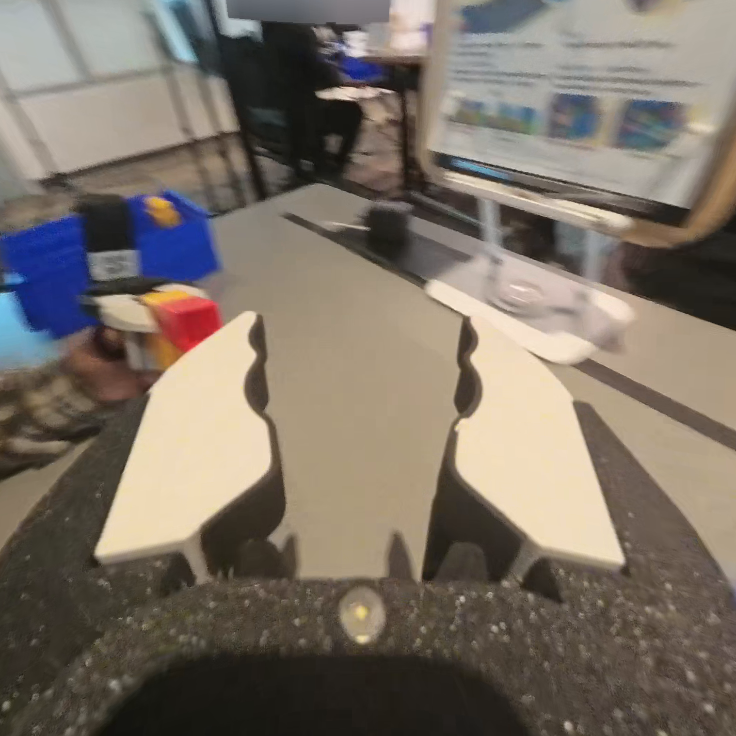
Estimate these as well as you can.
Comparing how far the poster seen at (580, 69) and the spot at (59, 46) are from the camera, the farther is the spot at (59, 46).
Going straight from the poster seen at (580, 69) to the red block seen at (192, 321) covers 39 centimeters.
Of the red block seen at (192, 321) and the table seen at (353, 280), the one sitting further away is the table.
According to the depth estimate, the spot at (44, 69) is 357 centimeters from the camera.
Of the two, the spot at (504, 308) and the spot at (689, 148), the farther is the spot at (504, 308).
